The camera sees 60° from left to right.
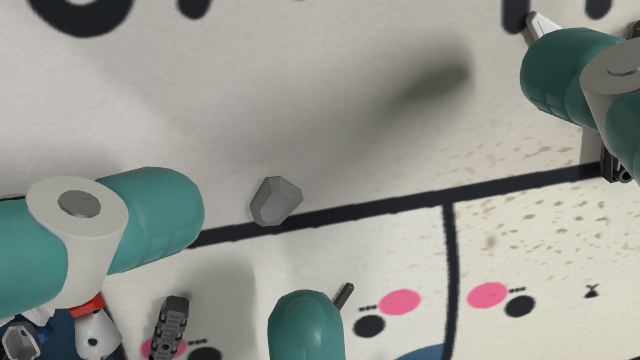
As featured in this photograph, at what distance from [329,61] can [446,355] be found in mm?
109

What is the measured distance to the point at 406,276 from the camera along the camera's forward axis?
170 mm

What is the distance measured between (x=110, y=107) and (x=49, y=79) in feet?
0.05

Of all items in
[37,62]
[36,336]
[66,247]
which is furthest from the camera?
[36,336]

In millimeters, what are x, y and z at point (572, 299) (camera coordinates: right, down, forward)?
(84, 40, 184)

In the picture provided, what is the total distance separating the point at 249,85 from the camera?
138mm

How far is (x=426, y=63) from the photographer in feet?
0.47

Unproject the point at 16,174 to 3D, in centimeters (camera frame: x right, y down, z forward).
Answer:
(-7.7, -0.1, 14.0)

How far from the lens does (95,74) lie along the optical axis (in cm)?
13.2

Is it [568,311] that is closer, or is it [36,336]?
[36,336]

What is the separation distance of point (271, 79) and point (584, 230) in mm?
109

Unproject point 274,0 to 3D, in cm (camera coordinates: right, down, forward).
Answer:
(-1.1, -4.2, 13.1)

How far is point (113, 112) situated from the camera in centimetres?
13.6

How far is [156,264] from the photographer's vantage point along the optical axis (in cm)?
15.6

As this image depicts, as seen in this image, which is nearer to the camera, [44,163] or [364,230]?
[44,163]

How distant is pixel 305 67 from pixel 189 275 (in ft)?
0.23

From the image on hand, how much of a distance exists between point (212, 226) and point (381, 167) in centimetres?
5.0

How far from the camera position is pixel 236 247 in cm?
15.8

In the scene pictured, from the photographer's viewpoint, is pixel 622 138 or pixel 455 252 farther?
pixel 455 252

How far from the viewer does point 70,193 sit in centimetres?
9.1

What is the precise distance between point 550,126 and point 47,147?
13.4 cm

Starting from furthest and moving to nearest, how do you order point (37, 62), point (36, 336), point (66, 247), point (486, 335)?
1. point (486, 335)
2. point (36, 336)
3. point (37, 62)
4. point (66, 247)

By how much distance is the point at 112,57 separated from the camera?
0.13 m
